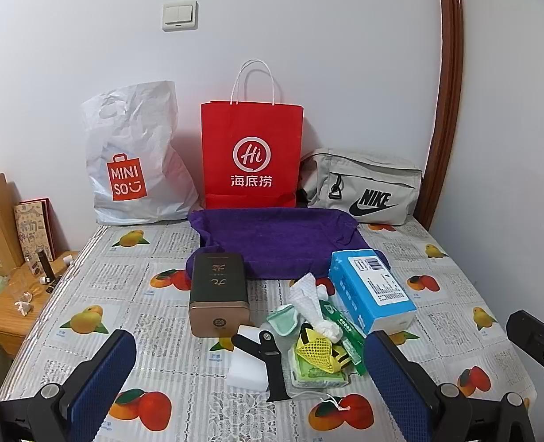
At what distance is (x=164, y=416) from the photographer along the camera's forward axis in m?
0.231

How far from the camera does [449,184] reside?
755 mm

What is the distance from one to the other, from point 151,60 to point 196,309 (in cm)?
62.8

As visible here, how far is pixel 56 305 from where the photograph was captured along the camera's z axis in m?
0.342

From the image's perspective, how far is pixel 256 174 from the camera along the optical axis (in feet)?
2.072

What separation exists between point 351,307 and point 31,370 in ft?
1.657

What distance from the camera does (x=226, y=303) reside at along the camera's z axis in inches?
13.05

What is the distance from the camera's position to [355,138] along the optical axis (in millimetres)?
751

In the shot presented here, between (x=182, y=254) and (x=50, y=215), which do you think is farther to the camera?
(x=50, y=215)

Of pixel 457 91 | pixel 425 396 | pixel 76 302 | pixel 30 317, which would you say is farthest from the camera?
pixel 457 91

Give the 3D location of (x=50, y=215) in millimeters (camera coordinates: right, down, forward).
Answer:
(-740, -45, 693)

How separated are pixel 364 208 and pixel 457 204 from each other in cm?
36.0

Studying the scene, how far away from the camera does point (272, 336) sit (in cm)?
31.9

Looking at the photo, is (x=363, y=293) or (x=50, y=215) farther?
(x=50, y=215)

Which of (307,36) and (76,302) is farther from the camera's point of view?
(307,36)

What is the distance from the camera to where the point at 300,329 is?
0.321 meters

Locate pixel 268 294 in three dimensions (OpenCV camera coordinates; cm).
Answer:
(-0.4, 12.2, 44.0)

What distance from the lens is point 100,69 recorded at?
54.6 cm

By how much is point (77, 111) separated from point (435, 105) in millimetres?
1087

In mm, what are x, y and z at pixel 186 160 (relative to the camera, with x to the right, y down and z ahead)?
(-230, -168, 708)

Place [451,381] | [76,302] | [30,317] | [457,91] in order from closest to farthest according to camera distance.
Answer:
[451,381] → [76,302] → [30,317] → [457,91]

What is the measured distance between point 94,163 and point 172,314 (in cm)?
39.7

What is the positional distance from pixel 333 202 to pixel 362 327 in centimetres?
36.4
